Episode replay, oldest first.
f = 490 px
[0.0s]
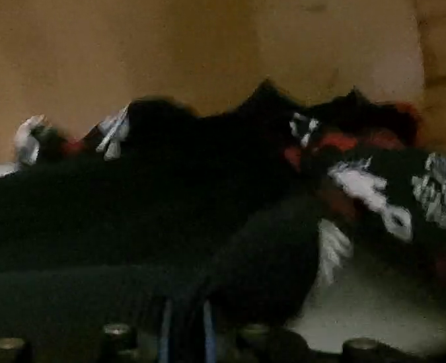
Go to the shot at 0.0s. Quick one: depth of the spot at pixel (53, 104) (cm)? 82.5 cm
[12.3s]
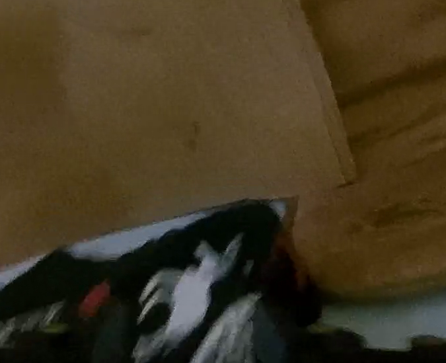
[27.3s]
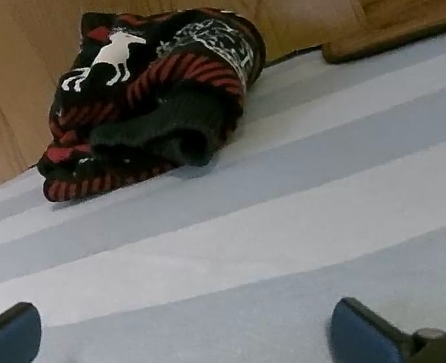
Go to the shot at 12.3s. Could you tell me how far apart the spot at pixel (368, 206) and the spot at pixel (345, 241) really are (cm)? 3.6 cm
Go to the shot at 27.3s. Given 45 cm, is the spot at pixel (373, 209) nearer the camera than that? yes
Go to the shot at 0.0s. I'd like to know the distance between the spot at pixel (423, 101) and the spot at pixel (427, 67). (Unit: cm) 5.0 cm
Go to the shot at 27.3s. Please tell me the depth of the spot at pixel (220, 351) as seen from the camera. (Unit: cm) 15.8 cm
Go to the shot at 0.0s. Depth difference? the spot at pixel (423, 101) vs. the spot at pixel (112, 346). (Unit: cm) 55.4 cm
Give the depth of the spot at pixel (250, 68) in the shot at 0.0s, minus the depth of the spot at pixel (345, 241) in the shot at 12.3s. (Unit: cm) 40.7 cm
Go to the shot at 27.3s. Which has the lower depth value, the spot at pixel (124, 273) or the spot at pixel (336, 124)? the spot at pixel (124, 273)
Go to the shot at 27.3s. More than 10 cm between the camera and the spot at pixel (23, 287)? yes
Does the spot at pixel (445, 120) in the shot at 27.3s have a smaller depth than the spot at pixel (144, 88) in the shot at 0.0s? yes
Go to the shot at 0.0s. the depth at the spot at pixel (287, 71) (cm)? 69.3 cm
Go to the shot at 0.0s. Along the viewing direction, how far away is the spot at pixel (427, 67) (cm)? 64.3 cm
